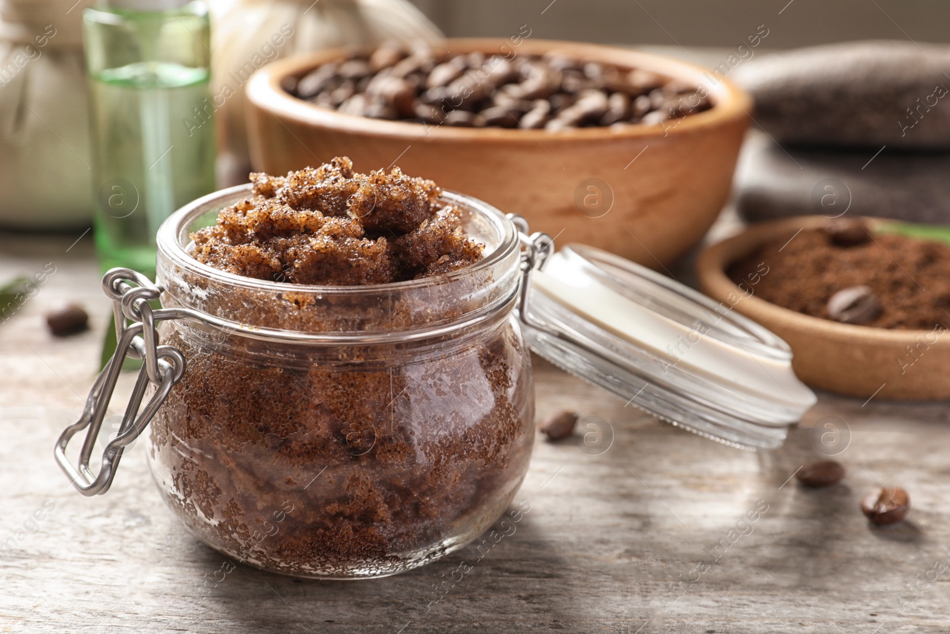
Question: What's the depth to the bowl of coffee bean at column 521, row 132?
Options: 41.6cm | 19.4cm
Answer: 41.6cm

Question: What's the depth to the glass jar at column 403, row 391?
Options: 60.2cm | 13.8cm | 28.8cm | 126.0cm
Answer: 28.8cm

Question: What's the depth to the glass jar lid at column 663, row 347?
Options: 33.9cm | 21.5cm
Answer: 33.9cm

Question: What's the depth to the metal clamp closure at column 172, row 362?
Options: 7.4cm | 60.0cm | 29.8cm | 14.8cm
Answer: 29.8cm

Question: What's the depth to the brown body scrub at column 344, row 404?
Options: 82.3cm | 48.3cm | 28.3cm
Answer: 28.3cm

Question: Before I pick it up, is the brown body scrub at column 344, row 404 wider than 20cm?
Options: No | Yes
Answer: No

